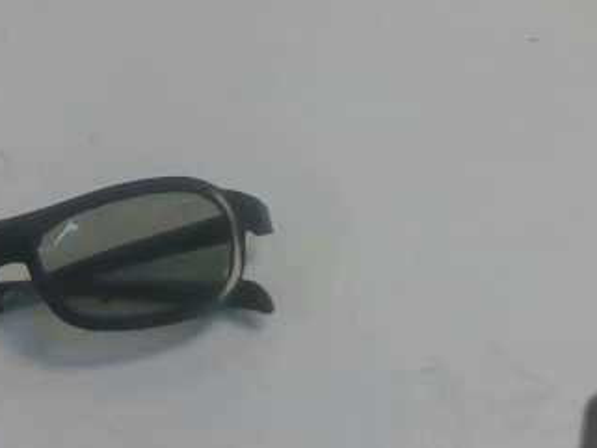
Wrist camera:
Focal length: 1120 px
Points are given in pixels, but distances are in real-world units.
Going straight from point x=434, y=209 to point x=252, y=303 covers 0.071 metres.
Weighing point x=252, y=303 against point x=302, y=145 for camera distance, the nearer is point x=252, y=303.
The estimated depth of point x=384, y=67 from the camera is 0.437 metres.
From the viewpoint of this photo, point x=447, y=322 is 0.330 metres away.
